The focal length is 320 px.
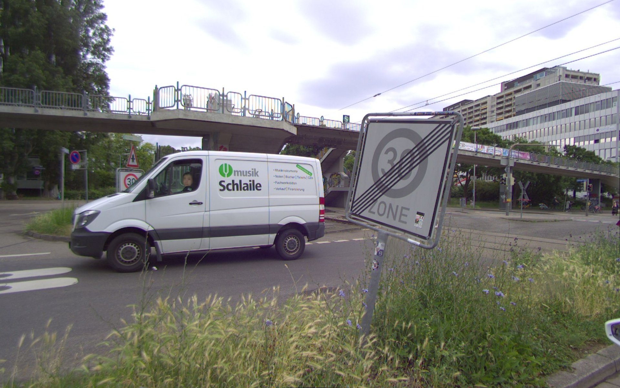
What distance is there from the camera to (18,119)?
17.8 meters

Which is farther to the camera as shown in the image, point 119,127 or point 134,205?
point 119,127

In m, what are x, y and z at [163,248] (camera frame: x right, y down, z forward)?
(-2.83, 0.96, 6.07)

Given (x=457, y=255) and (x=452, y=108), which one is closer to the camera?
(x=452, y=108)

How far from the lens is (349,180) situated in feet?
9.39

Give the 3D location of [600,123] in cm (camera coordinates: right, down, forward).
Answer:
(6958, -1685, 7681)

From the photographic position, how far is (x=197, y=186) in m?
6.47

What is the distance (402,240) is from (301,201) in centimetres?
421

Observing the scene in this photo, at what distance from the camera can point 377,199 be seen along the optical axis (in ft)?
8.35

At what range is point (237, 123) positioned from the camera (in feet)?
42.0

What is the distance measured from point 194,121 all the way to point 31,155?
45.8m

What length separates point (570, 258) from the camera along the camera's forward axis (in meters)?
4.63

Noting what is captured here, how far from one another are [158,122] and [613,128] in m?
99.0

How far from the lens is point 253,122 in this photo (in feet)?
42.6

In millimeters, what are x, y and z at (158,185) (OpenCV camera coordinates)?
(-2926, -200, 6044)

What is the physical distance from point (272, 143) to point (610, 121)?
94.3 metres

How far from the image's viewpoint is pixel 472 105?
6.90ft

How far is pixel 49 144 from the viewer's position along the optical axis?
34114mm

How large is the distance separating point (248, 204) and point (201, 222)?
3.35 feet

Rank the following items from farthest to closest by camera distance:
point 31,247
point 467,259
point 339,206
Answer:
point 31,247 > point 467,259 > point 339,206

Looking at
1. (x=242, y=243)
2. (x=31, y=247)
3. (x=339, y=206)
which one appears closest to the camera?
(x=339, y=206)

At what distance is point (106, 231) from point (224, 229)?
207cm

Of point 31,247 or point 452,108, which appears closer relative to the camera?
point 452,108
